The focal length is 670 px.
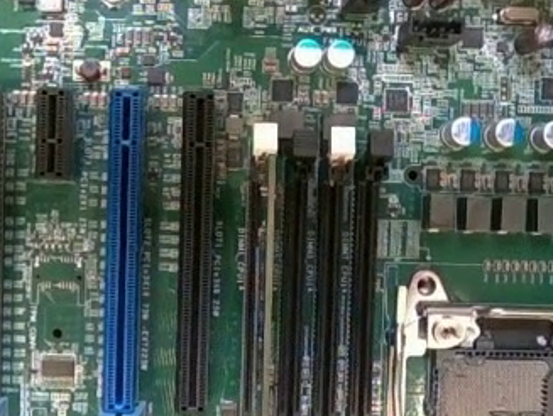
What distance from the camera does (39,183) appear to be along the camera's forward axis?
18.9 centimetres

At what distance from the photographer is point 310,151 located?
187mm

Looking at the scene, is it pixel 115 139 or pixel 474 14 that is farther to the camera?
pixel 474 14

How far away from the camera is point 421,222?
20.0cm

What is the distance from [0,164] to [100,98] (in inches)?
1.35

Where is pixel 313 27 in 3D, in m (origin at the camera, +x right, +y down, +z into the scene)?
(0.010, -0.052, 0.199)

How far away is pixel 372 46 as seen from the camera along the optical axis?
0.201 meters

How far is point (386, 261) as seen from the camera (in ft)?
0.653

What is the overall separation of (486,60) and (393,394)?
0.333 ft

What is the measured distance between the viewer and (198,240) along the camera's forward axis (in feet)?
0.615

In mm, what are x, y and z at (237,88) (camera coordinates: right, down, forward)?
(-12, -35, 196)

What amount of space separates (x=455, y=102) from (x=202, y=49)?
7.6 centimetres

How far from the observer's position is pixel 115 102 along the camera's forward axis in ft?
0.599

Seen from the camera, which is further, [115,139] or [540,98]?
[540,98]

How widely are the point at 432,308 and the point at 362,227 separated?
31 millimetres

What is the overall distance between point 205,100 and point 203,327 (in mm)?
64

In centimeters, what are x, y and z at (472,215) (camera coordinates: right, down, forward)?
(5.6, 0.2, 19.7)

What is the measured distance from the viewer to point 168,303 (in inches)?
7.60

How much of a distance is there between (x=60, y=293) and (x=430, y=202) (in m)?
0.110

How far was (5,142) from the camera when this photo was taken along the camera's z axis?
7.40 inches
